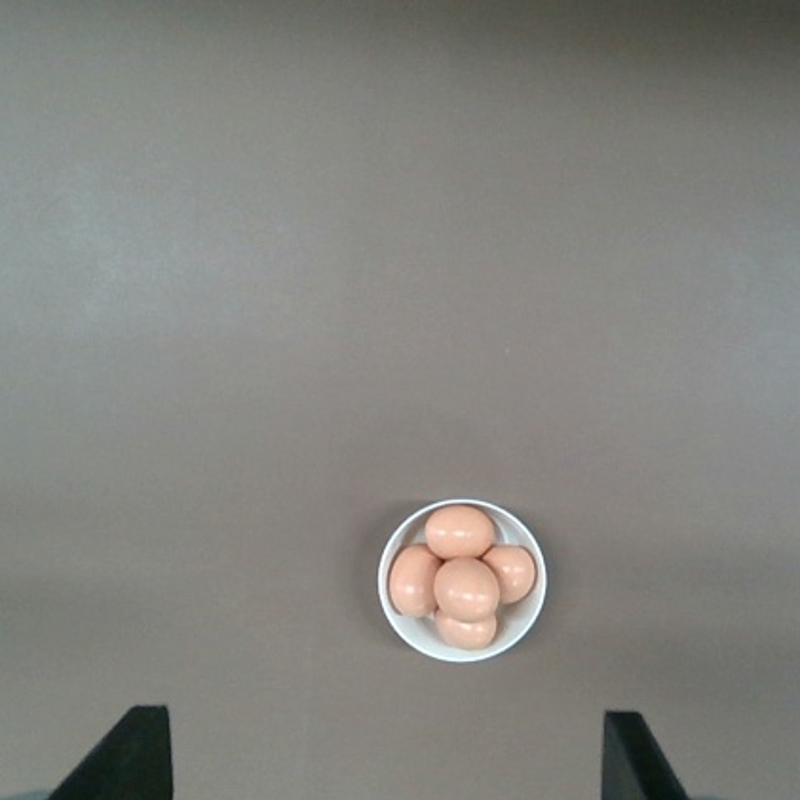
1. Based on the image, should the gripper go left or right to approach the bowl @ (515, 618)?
right
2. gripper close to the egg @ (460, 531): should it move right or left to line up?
right
